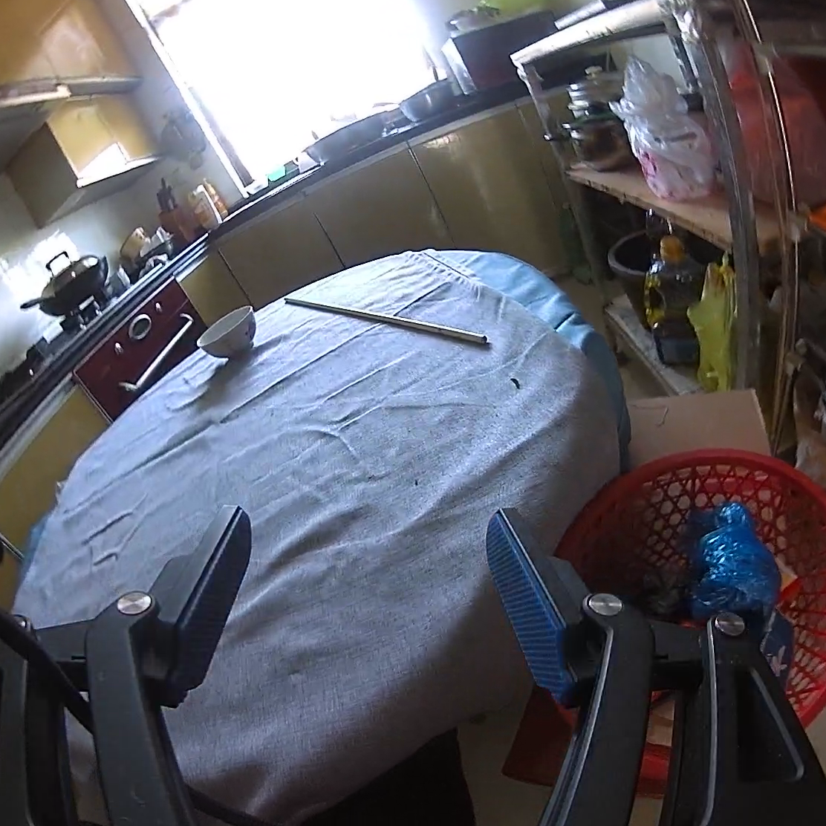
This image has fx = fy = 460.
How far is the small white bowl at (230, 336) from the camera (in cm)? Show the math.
Physical span ≈ 10.2 cm
Edges: (202, 349), (255, 323)
Span in pixels = sqrt((255 - 202)^2 + (349 - 323)^2) = 59 px
Distance = focal length * physical span / span in pixels = 460 * 10.2 / 59 = 79.5 cm
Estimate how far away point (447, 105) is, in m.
1.597
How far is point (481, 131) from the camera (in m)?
1.375
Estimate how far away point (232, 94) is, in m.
1.884
